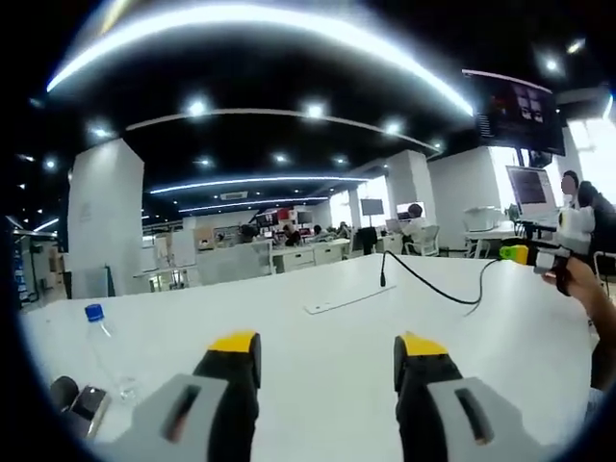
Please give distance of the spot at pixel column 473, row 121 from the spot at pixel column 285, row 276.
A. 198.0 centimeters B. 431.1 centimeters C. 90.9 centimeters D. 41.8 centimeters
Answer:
B
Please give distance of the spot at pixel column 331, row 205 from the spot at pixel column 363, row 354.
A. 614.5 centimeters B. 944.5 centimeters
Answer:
A
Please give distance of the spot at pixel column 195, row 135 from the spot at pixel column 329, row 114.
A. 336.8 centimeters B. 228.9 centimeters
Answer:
B
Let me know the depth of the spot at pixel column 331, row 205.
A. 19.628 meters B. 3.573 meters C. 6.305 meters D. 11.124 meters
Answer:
C
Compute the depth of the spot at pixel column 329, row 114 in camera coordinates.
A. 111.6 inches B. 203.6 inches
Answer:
A
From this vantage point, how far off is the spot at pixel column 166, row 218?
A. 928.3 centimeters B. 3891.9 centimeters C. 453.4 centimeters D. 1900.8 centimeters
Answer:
C
